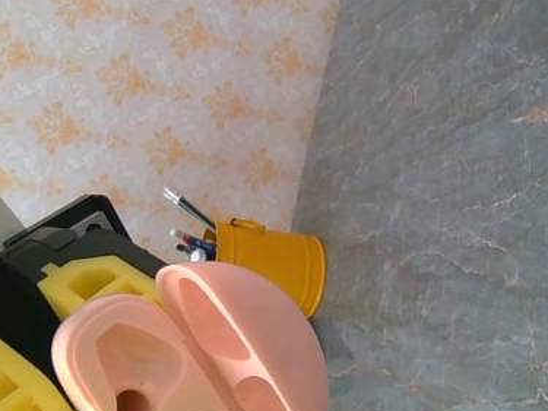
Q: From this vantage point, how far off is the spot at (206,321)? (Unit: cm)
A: roughly 12.5 centimetres
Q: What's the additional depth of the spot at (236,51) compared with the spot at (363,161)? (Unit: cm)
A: roughly 18.2 centimetres
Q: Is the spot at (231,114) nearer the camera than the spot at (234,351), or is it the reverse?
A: the spot at (234,351)
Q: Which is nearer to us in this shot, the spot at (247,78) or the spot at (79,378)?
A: the spot at (79,378)
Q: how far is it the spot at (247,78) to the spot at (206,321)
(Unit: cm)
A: roughly 64.3 centimetres
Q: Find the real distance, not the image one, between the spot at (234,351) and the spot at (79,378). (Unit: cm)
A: roughly 3.1 centimetres
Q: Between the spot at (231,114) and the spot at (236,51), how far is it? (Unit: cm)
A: roughly 7.7 centimetres
